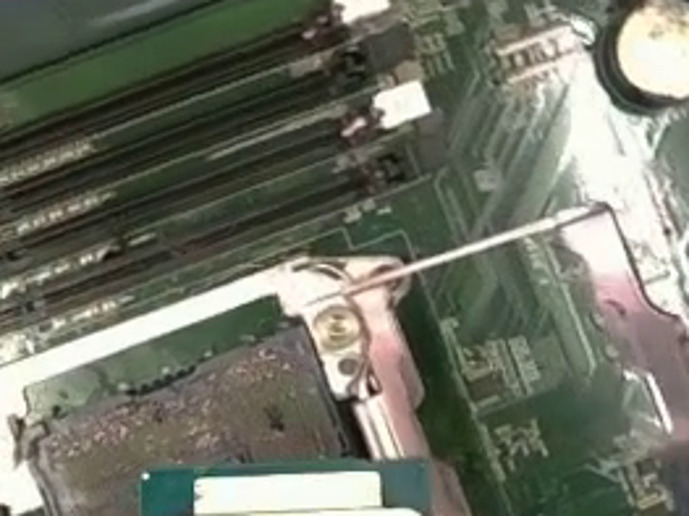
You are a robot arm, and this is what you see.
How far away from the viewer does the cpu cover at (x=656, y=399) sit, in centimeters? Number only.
20.8

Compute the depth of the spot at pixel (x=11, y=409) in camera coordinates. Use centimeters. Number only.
19.6

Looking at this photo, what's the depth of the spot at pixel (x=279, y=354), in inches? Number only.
7.8

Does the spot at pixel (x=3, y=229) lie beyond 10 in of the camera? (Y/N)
N

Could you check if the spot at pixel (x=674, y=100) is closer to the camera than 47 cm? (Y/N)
Y

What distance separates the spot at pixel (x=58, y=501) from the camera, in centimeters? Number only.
19.4

